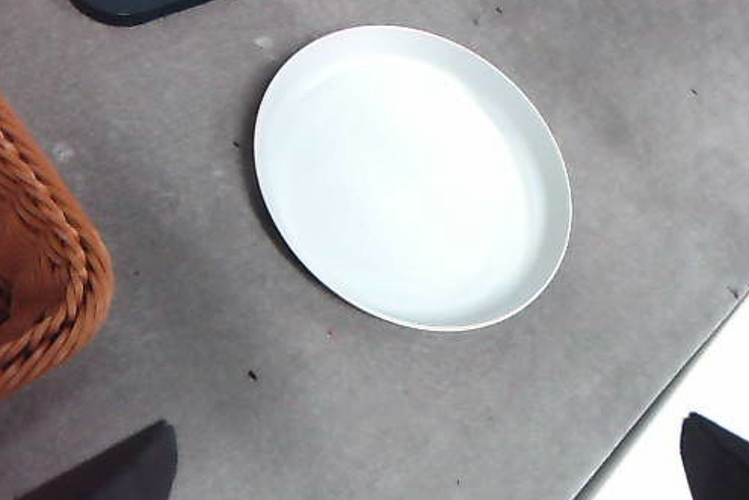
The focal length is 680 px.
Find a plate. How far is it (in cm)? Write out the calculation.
Location: (411, 171)
Endpoints: (292, 57), (533, 299)
Span in the image = √((533 − 292)² + (299 − 57)²) = 342 px
Physical span ≈ 18.7 cm
Distance from the camera = focal length × physical span / span in the image = 680 × 18.7 / 342 = 37.2 cm
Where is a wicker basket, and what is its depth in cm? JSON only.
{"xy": [24, 281], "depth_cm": 26.7}
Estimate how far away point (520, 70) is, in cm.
46.1
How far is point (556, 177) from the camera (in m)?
0.42
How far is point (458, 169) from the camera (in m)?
0.41
